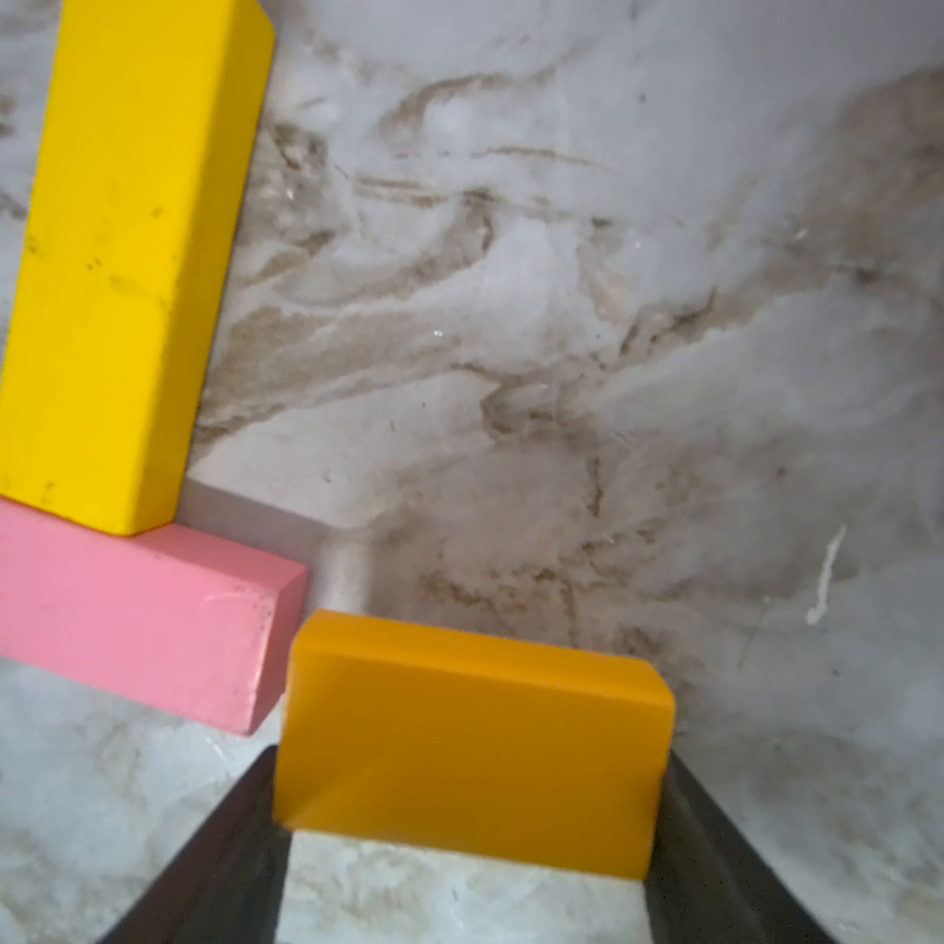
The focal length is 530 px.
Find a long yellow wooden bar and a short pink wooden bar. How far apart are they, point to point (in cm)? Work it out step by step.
Long yellow wooden bar: pixel (131, 260), depth ~ 9.0 cm
Short pink wooden bar: pixel (114, 604), depth ~ 9.7 cm
Difference in the image plane ~ 5.7 cm
Depth difference = 9.7 - 9.0 = 0.7 cm
Distance = sqrt(difference in the image plane**2 + depth difference**2) = sqrt(5.7**2 + 0.7**2) = 5.7 cm
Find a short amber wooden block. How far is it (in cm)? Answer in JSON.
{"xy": [472, 736], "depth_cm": 7.8}
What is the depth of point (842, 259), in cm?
9.3
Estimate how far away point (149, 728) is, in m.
0.12
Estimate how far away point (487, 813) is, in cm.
7.9
